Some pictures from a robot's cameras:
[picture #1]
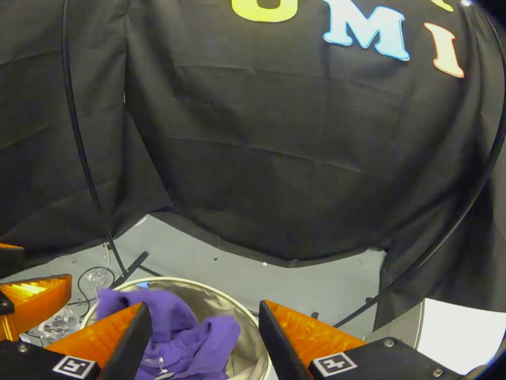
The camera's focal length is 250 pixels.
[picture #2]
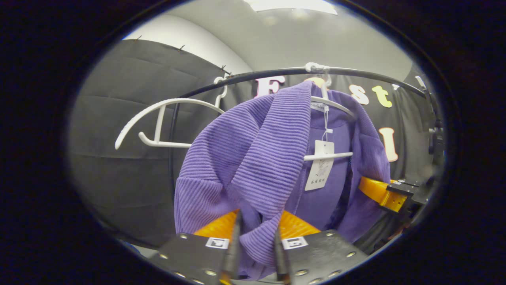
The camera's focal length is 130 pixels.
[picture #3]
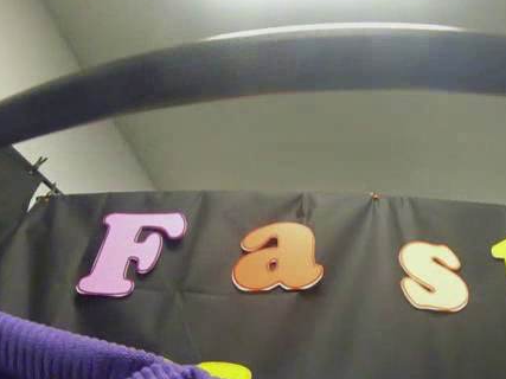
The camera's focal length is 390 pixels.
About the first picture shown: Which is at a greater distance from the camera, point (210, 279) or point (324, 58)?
That's point (210, 279).
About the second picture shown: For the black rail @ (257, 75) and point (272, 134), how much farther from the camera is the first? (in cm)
11.5 centimeters more distance.
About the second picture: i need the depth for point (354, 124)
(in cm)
Estimated at 16.8 centimeters.
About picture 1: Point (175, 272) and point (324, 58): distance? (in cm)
137.3 centimeters
